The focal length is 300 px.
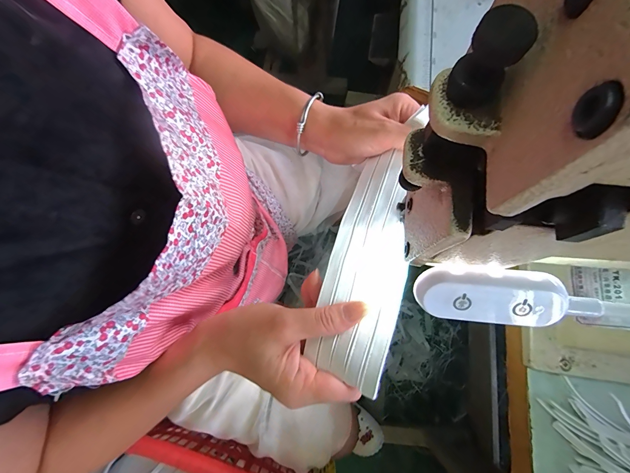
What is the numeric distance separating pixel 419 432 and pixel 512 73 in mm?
1095

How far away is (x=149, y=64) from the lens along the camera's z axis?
8.17 inches

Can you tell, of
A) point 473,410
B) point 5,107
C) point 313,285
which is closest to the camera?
point 5,107

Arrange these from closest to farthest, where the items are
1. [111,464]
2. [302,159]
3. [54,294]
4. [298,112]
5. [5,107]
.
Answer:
1. [5,107]
2. [54,294]
3. [298,112]
4. [302,159]
5. [111,464]

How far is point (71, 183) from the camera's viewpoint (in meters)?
0.16

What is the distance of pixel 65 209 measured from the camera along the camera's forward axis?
0.16 m

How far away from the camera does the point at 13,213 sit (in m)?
0.14

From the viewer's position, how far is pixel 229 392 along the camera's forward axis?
45.4cm

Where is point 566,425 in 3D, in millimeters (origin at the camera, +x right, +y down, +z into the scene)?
(270, 203, 319)

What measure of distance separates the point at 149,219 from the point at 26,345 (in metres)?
0.09

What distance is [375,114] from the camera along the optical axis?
27.8cm

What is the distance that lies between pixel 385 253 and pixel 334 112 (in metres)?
0.15

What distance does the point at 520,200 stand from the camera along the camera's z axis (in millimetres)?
75

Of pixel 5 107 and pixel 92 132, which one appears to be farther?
pixel 92 132

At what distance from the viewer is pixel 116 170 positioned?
18.3 centimetres

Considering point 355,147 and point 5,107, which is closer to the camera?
point 5,107

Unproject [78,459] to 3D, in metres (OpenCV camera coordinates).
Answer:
(-0.213, 0.201, 0.268)

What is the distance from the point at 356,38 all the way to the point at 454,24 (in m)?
1.04

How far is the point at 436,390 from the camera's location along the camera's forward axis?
104.6 cm

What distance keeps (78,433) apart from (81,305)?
0.533 feet

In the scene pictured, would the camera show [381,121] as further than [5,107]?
Yes

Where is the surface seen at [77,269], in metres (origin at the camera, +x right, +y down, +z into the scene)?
(-0.142, 0.020, 0.177)

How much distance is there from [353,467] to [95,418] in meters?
0.97
